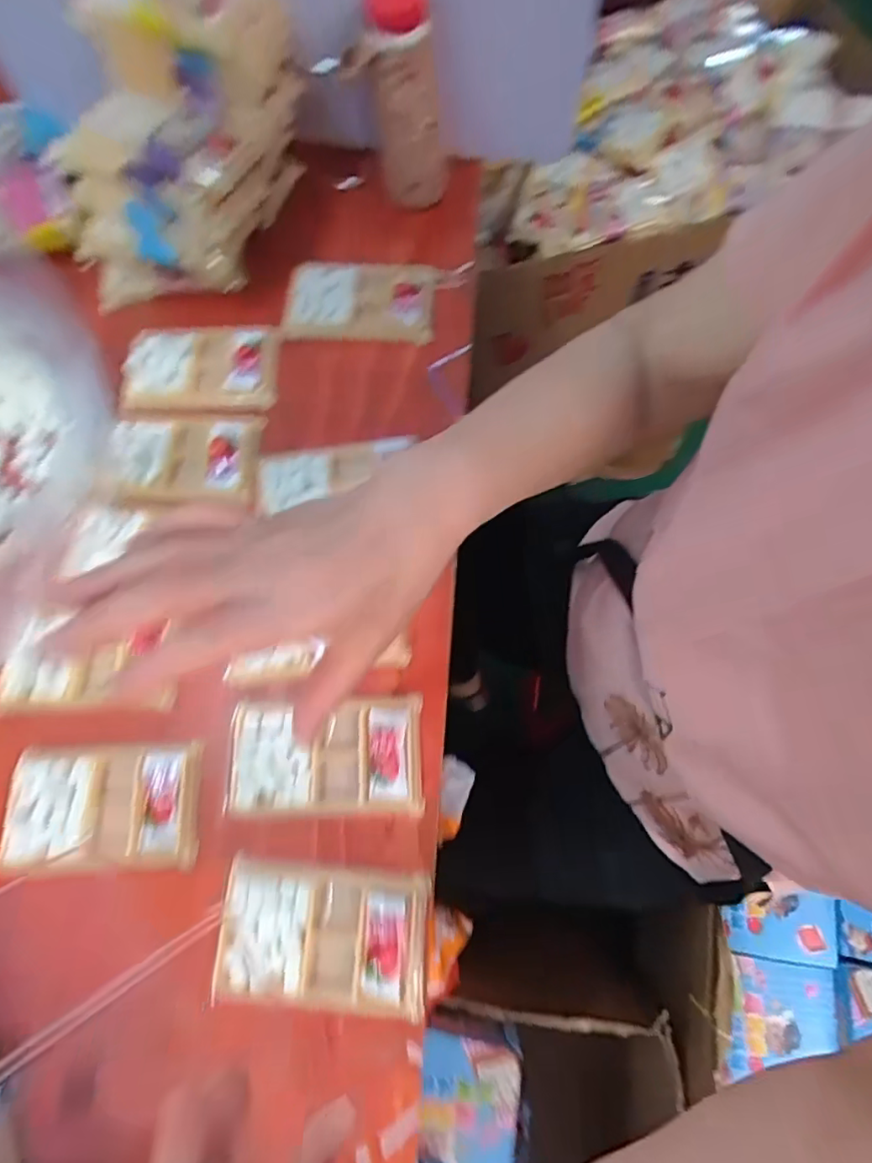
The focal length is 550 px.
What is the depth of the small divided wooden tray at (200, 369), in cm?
49.6
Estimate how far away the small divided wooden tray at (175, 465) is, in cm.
46.6
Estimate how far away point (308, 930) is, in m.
0.351
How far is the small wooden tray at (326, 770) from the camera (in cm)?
38.9
